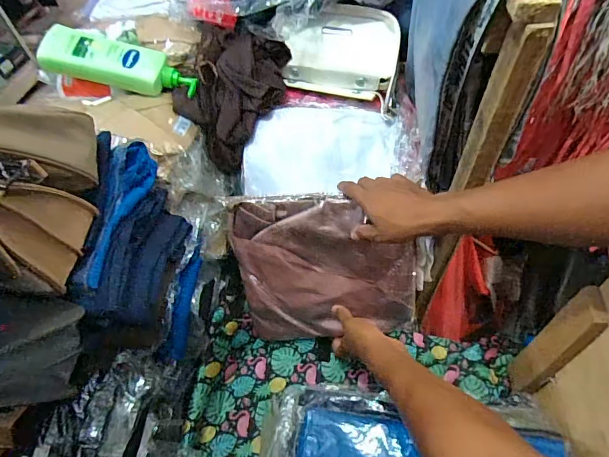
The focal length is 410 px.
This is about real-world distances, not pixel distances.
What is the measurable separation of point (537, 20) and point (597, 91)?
29.6cm

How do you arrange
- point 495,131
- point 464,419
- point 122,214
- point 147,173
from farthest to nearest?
point 147,173 → point 122,214 → point 495,131 → point 464,419

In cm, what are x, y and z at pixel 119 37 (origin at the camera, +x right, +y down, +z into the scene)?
(-30.1, -31.1, 66.6)

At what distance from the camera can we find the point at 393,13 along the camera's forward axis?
24.31 inches

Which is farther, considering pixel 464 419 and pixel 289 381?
pixel 289 381

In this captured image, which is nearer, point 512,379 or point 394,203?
point 394,203

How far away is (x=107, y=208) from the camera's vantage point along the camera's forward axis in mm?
473

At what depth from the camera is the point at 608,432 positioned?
40.9 cm

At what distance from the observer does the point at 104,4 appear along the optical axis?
84.7 centimetres

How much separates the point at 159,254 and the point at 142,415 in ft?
0.697

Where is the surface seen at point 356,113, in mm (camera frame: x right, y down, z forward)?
(81, -179, 640)

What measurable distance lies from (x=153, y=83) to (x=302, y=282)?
1.266 feet

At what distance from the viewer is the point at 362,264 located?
62.0 centimetres

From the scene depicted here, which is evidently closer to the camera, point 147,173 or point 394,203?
point 394,203

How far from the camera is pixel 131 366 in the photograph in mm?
521

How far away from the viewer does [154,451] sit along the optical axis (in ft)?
1.815

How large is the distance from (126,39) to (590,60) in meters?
0.673

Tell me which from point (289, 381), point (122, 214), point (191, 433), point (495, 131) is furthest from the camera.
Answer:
point (289, 381)

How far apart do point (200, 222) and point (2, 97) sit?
2.186m

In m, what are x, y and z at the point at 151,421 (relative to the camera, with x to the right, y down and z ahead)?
(-0.205, 0.257, 0.547)

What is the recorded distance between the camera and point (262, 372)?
687 mm

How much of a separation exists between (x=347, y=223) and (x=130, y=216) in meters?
0.286

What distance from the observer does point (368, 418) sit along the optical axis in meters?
0.501
